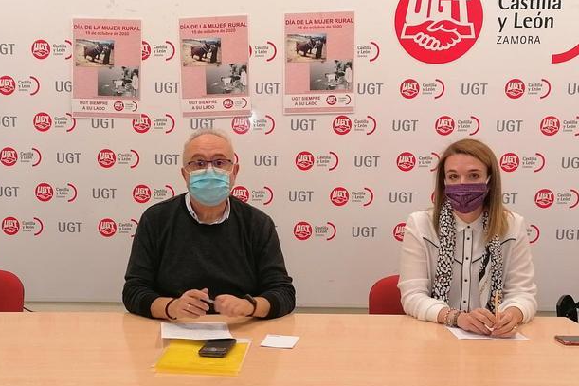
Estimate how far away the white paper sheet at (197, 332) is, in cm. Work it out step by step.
Opposite edges: (160, 331), (231, 332)
Physical span parallel to the image plane: about 22.1 cm
Span in the image = sqrt((231 - 160)^2 + (332 - 331)^2) = 71 px
Focal length: about 670 px
Distance = focal length * physical span / span in the image = 670 * 22.1 / 71 = 208.5 cm
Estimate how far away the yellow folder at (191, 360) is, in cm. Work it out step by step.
Opposite edges: (157, 358), (244, 358)
Physical span parallel to the image plane: about 23.0 cm
Span in the image = 244 - 157 = 87 px
Distance = focal length * physical span / span in the image = 670 * 23.0 / 87 = 177.1 cm
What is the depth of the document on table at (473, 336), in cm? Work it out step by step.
Opposite edges: (449, 332), (528, 338)
Physical span parallel to the image plane: about 24.7 cm
Span in the image = sqrt((528 - 449)^2 + (338 - 332)^2) = 79 px
Distance = focal length * physical span / span in the image = 670 * 24.7 / 79 = 209.5 cm
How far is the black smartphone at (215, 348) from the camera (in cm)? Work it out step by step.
Opposite edges: (198, 350), (233, 347)
Physical span parallel to the image plane: about 9.9 cm
Span in the image = sqrt((233 - 198)^2 + (350 - 347)^2) = 35 px
Distance = focal length * physical span / span in the image = 670 * 9.9 / 35 = 189.5 cm
